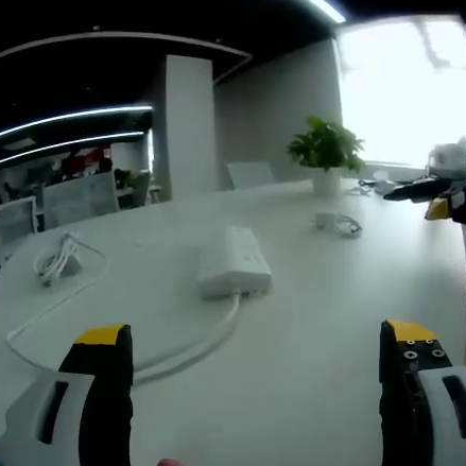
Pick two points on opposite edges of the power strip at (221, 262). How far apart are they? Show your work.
Real size: about 8.4 cm
Edges: (199, 265), (263, 257)
Apparent size = sqrt((263 - 199)^2 + (265 - 257)^2) = 64 px
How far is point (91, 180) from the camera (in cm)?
104.4
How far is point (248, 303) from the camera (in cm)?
22.2
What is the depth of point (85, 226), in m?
0.554
